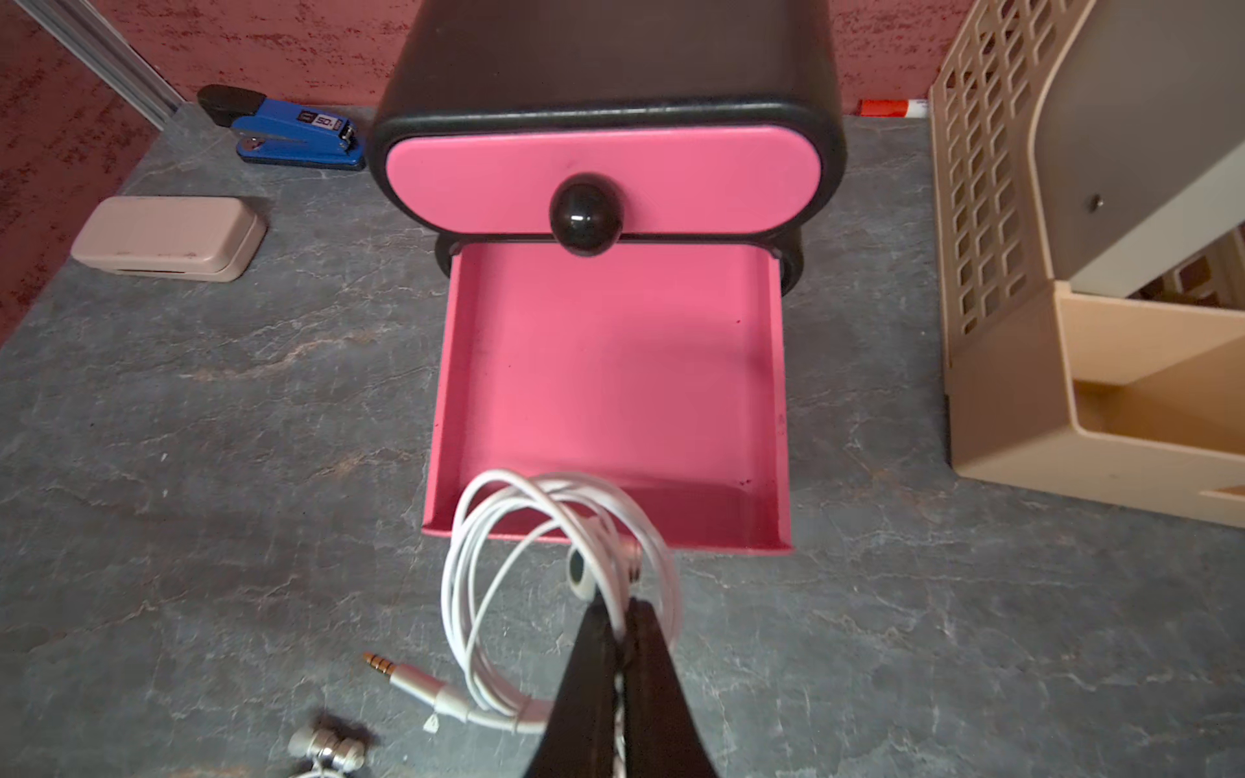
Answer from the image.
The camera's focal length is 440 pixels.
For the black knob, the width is 28 mm.
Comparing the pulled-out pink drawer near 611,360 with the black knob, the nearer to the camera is the black knob.
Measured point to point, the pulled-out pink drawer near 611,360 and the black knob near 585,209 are 96 mm apart.
